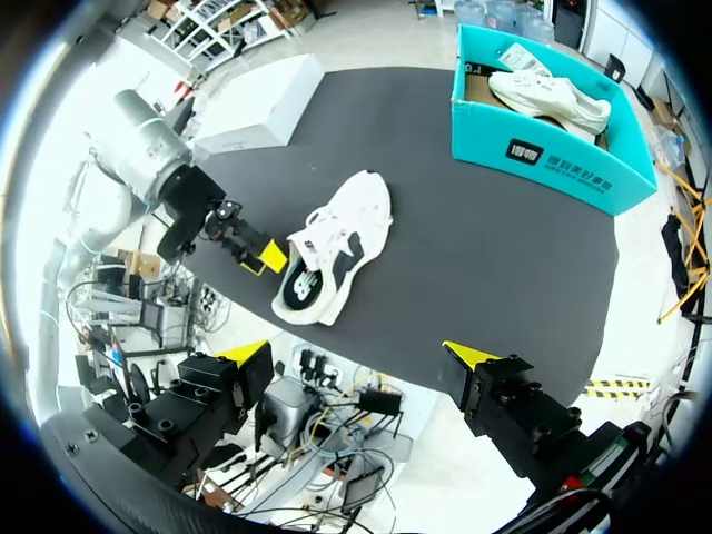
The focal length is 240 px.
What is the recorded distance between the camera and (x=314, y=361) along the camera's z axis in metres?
1.082

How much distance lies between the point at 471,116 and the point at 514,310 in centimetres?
31.2

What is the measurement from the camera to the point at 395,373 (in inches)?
14.84

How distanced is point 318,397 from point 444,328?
0.960m

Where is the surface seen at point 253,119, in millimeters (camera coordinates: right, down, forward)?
(-256, -349, 457)

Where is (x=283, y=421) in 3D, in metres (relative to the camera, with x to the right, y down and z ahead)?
(-0.355, 0.752, 0.894)

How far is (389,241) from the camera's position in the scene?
1.349 feet

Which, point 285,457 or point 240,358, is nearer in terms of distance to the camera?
point 240,358

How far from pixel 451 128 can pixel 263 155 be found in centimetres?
47.6

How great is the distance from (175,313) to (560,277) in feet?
7.131

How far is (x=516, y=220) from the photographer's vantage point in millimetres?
340

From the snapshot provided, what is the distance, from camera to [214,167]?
2.100ft

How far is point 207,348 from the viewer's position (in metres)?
1.546

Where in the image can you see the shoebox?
(556,161)

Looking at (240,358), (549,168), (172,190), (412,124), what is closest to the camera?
(240,358)

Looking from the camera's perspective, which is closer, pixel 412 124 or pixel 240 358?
pixel 240 358

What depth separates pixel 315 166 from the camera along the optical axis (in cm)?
49.0

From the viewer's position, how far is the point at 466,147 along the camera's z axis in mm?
338

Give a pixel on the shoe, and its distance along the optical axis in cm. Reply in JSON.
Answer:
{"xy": [335, 246], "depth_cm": 34.4}
